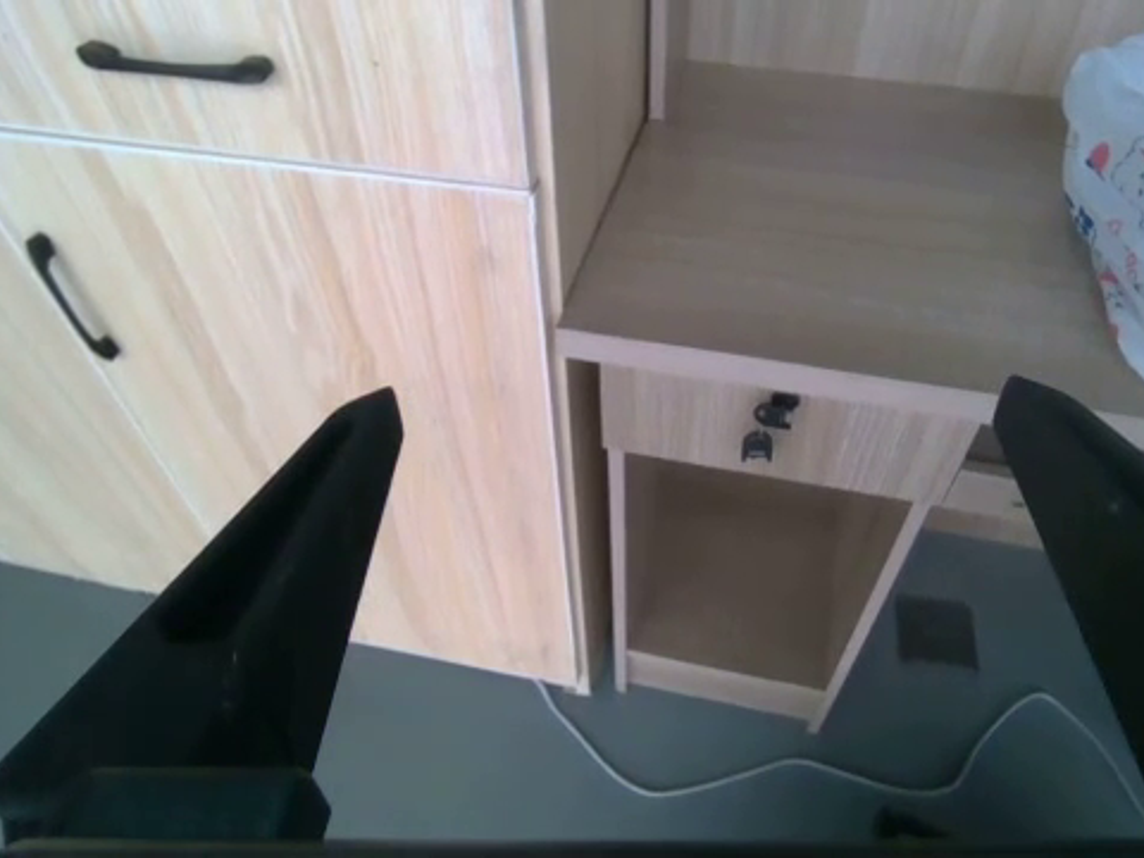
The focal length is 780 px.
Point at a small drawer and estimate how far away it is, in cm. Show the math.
Location: (885, 451)
Opposite edges: (603, 408), (958, 463)
Size in pixels = sqrt((958 - 603)**2 + (463 - 408)**2) = 359 px
Actual size ~ 28.8 cm
Distance from the camera = focal length * actual size / size in pixels = 780 * 28.8 / 359 = 62.6 cm
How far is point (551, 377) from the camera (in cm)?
62.7
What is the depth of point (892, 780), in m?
1.07
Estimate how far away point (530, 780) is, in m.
1.08
